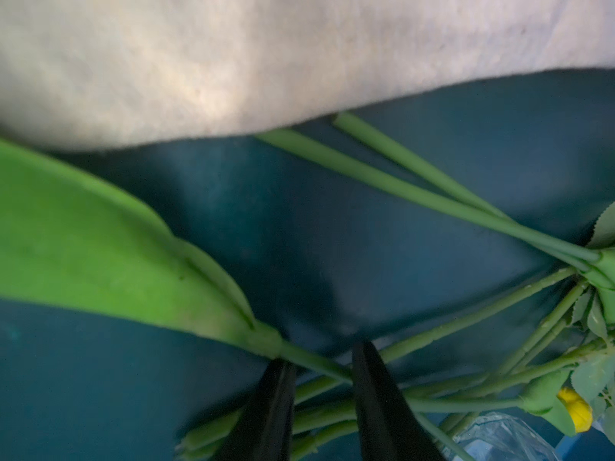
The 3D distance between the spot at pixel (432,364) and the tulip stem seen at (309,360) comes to 8.9 centimeters.
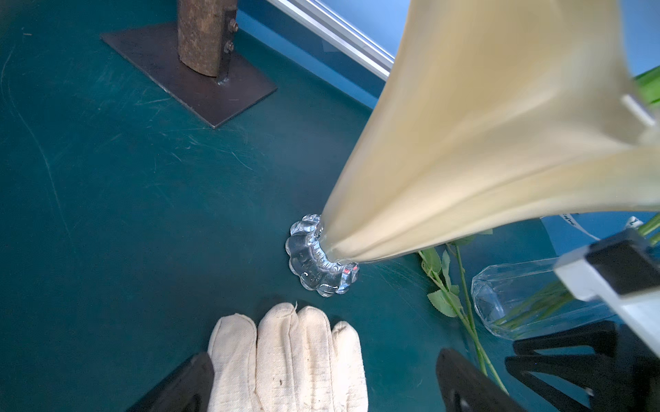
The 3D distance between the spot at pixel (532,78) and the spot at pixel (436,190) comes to 4.8 centimeters.
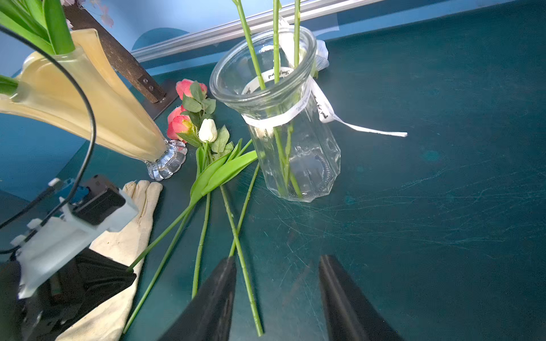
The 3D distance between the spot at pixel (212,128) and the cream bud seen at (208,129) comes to 0.9 centimeters.
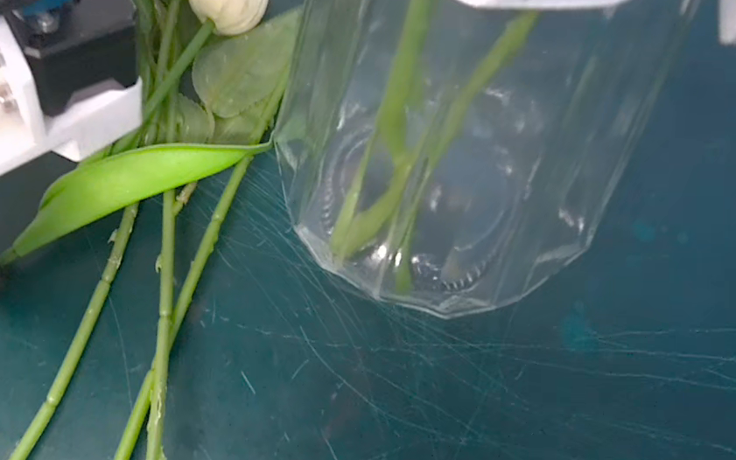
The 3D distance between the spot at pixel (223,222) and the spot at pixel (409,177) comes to 11.1 centimeters.
